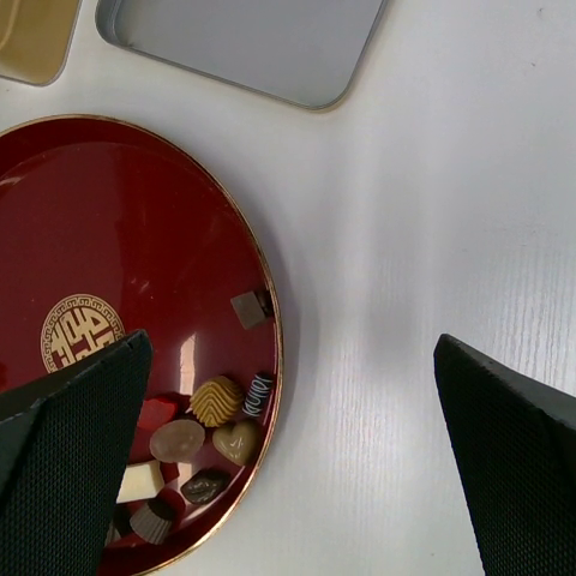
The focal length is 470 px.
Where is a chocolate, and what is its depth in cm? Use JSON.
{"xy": [208, 483], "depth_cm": 28.9}
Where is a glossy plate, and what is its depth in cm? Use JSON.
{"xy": [83, 216], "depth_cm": 32.3}
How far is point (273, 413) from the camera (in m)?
0.27
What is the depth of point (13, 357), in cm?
33.7
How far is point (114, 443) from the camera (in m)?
0.12
